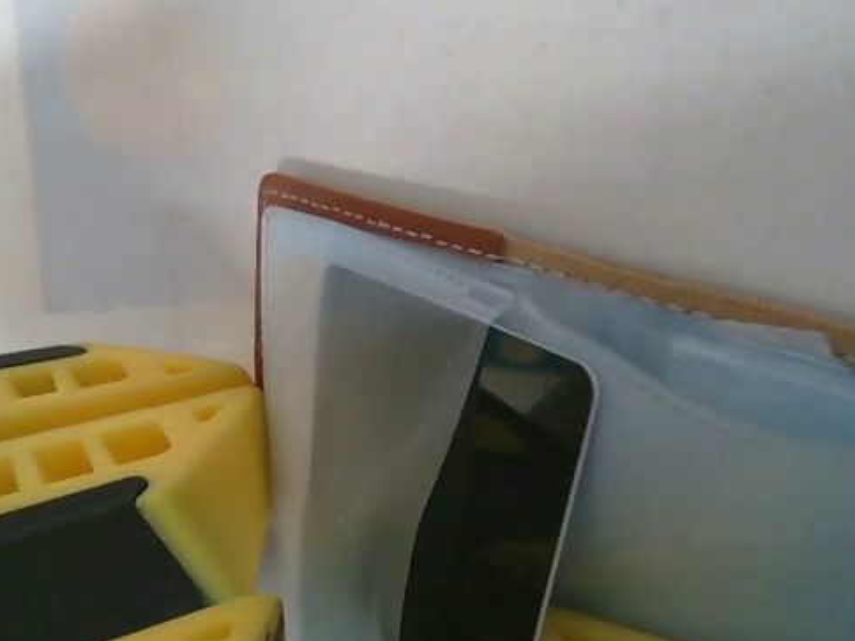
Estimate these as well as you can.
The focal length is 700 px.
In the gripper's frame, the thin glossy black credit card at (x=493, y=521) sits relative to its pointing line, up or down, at 15 mm up.
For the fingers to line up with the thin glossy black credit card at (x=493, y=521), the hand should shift 13 mm to the right.
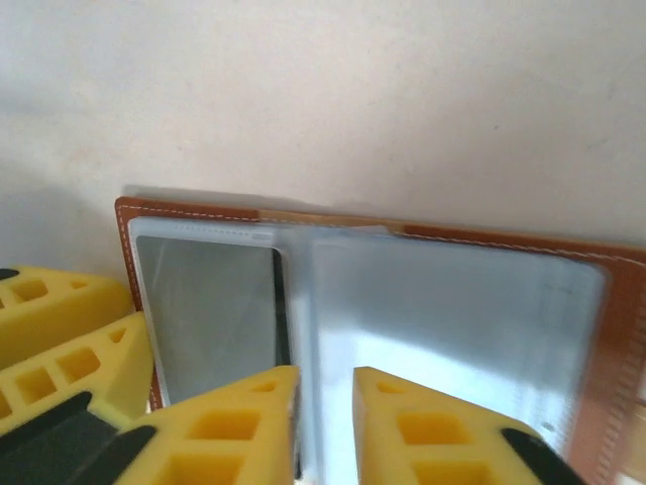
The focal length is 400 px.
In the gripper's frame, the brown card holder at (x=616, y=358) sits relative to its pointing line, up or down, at 5 mm up.
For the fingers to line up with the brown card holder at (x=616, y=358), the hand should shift 69 mm to the right.
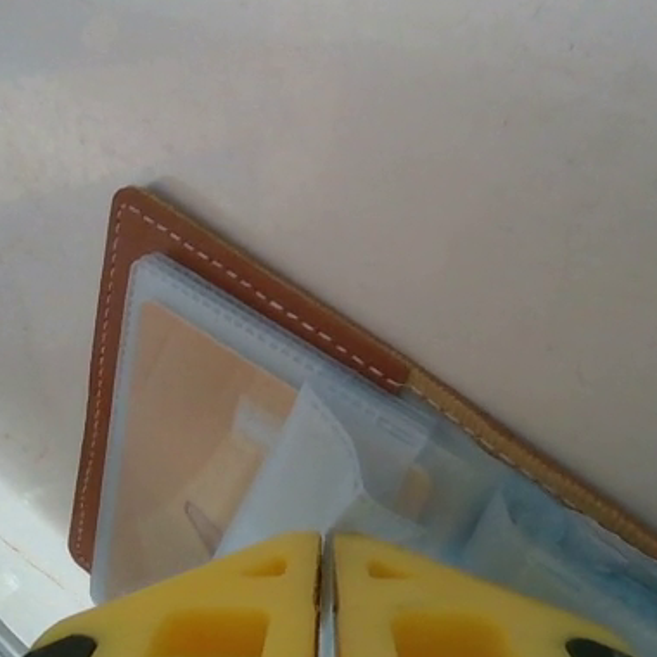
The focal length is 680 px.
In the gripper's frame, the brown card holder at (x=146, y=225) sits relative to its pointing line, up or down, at 36 mm up.
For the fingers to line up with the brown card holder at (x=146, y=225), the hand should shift 30 mm to the left.
